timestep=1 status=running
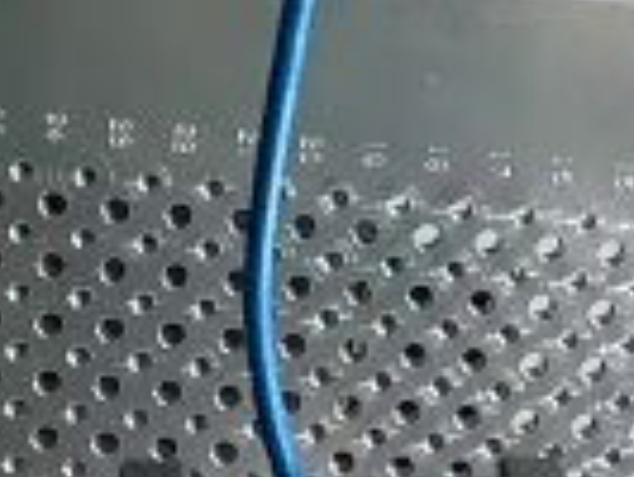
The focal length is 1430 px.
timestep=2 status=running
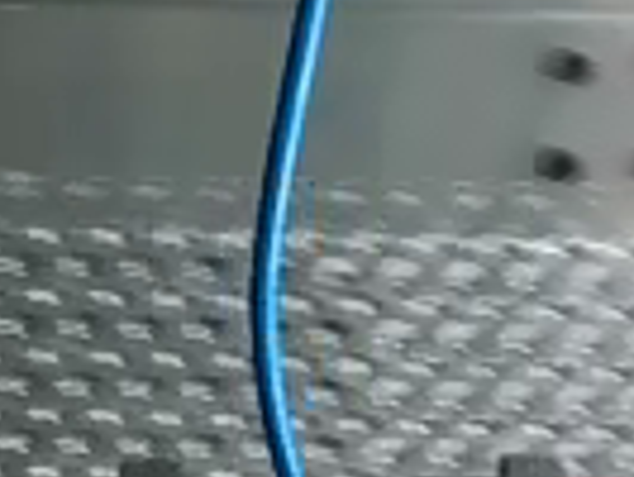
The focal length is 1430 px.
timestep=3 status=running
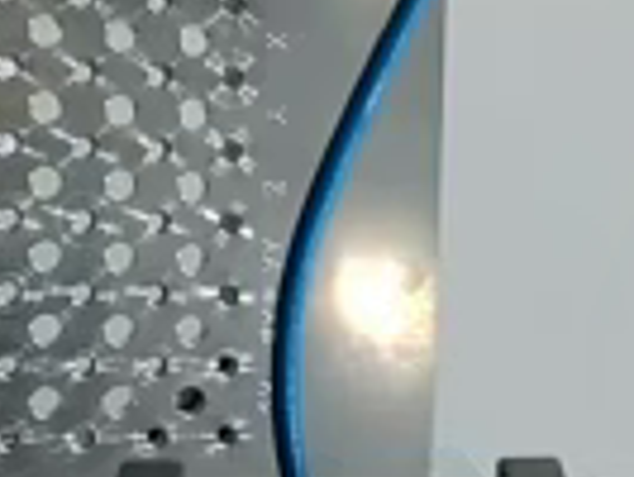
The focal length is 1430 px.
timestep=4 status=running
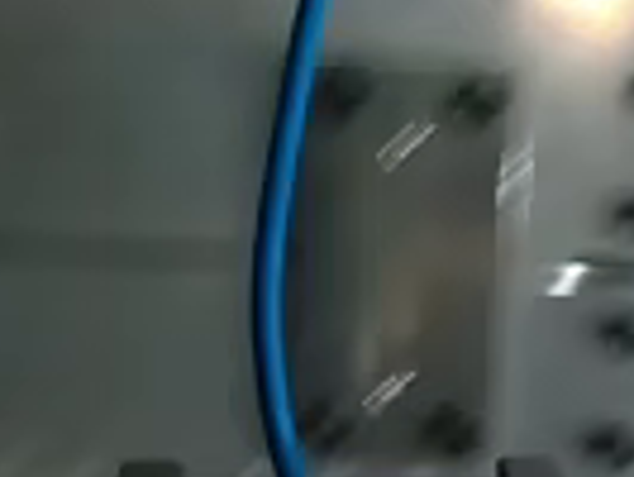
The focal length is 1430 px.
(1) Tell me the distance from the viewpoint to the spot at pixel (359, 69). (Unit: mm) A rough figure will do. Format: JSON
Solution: {"value_mm": 330}
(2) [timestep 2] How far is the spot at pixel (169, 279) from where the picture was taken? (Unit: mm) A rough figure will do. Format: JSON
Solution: {"value_mm": 461}
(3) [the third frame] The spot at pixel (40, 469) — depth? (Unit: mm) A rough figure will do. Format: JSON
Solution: {"value_mm": 402}
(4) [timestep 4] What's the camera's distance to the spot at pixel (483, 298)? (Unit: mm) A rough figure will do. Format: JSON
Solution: {"value_mm": 345}
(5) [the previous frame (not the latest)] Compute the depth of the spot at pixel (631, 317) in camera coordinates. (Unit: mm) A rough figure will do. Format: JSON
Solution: {"value_mm": 486}
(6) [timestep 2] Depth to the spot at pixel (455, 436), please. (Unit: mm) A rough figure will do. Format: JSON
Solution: {"value_mm": 470}
